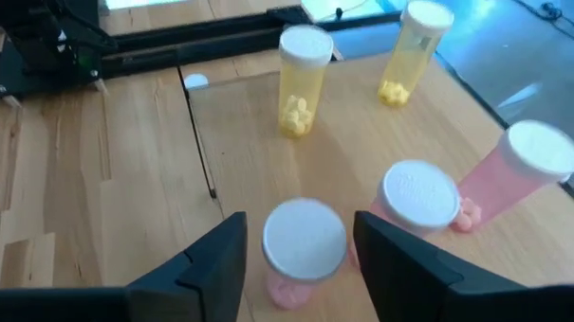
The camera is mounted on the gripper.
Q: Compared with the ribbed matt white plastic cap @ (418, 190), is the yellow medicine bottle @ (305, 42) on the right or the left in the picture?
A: left
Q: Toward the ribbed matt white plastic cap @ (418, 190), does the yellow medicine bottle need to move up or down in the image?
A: down
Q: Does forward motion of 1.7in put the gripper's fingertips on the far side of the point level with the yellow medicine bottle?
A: nope
